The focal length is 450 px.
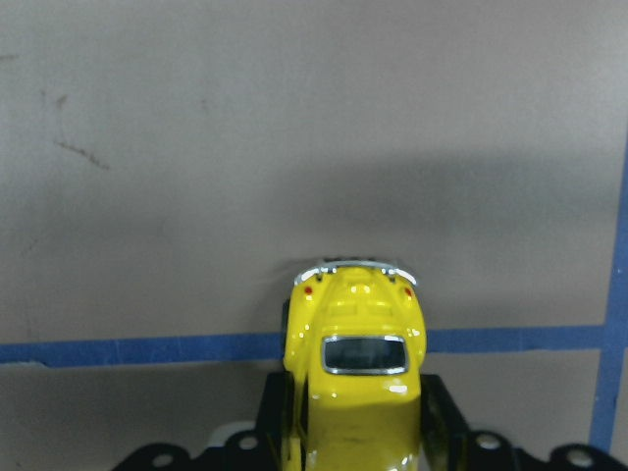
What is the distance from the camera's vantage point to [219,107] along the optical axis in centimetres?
15.3

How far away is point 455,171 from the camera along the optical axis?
0.536ft

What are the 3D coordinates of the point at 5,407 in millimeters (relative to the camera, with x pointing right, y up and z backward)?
(-119, -66, -171)

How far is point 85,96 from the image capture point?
5.89 inches

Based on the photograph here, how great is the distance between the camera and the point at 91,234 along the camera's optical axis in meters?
0.159

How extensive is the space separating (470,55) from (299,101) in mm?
60

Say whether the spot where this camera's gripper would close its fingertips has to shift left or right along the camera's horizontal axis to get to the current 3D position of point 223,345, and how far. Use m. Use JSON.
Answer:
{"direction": "left", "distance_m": 0.048}

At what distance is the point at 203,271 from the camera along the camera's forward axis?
0.165 metres

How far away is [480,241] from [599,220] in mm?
46

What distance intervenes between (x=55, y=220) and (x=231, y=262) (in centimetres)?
6.2

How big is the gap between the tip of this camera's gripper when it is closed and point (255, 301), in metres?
0.049

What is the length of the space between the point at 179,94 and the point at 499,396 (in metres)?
0.168

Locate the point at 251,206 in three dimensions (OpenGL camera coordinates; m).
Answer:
(-0.024, 0.010, -0.161)

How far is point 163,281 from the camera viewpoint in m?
0.165

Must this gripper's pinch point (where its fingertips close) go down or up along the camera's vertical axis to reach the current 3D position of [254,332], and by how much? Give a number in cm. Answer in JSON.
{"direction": "up", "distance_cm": 2.2}

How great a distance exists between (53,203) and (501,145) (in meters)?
0.159

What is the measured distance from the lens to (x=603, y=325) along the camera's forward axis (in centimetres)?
18.0

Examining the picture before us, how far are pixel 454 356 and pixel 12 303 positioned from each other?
166 mm

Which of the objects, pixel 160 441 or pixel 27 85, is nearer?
pixel 27 85

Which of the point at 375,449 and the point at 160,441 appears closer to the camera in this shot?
the point at 375,449

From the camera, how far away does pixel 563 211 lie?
169mm

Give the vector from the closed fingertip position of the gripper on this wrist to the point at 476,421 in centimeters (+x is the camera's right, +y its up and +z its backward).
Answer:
(5.3, -1.8, -2.6)

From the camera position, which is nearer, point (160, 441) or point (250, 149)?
point (250, 149)

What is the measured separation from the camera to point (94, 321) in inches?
6.55

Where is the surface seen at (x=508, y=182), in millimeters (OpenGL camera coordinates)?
(69, 19, -165)

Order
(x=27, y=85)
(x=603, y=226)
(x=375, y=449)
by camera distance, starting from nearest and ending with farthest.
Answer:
(x=375, y=449) < (x=27, y=85) < (x=603, y=226)

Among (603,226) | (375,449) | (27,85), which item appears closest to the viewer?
(375,449)
